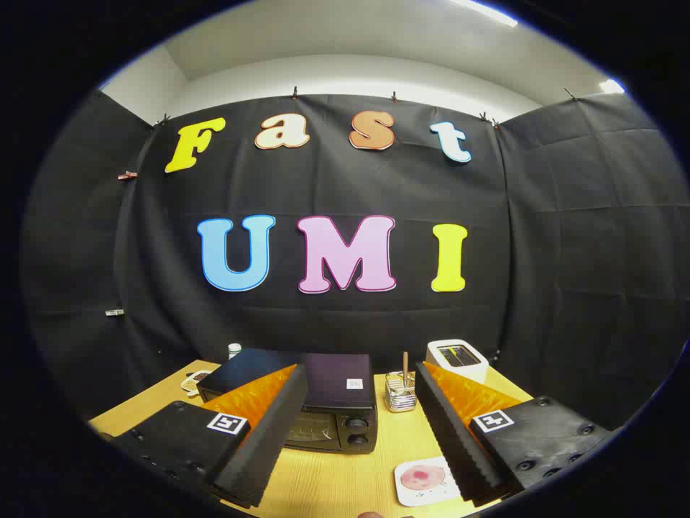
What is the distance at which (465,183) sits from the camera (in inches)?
37.38

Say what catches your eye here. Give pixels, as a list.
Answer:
- pale yellow wooden table (343,475)

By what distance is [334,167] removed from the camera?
2.898 ft

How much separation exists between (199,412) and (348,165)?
3.205 feet

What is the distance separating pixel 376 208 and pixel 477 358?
2.273ft

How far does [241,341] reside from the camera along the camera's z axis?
81.0cm

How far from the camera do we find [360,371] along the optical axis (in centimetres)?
41.6

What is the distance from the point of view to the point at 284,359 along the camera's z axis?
0.48m

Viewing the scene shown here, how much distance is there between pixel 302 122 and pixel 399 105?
51.2 cm

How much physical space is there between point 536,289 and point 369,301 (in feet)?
2.51

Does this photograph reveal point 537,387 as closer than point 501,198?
Yes

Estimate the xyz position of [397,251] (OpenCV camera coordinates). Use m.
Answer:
(0.201, -0.034, 0.886)

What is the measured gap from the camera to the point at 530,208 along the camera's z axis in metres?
0.84

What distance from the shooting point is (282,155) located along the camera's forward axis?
2.855ft

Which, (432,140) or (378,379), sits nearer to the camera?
(378,379)

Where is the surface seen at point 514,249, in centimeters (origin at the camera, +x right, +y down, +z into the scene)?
(81.6, -6.4, 92.4)

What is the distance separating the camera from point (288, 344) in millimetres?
825
